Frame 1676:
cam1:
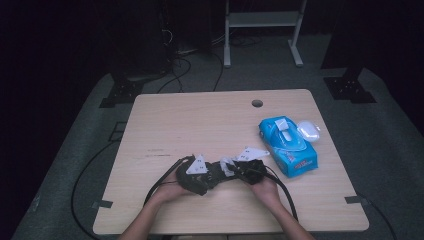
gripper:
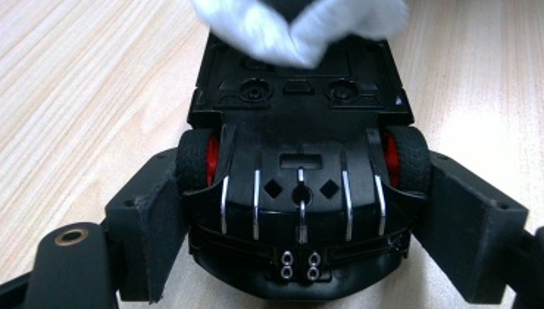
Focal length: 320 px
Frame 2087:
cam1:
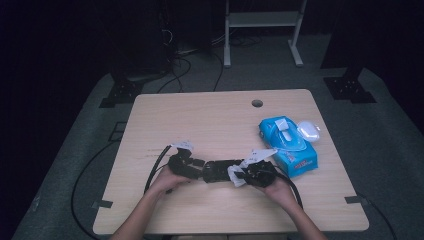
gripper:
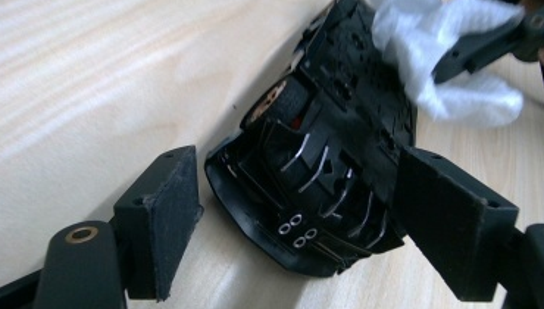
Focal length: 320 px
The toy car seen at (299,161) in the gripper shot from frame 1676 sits 3 in from the camera.
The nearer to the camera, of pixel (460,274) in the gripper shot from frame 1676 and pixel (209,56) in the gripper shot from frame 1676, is pixel (460,274) in the gripper shot from frame 1676.
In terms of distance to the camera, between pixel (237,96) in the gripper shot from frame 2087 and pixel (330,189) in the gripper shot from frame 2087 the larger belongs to pixel (237,96) in the gripper shot from frame 2087.
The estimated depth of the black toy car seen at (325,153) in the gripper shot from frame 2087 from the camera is 4 in.
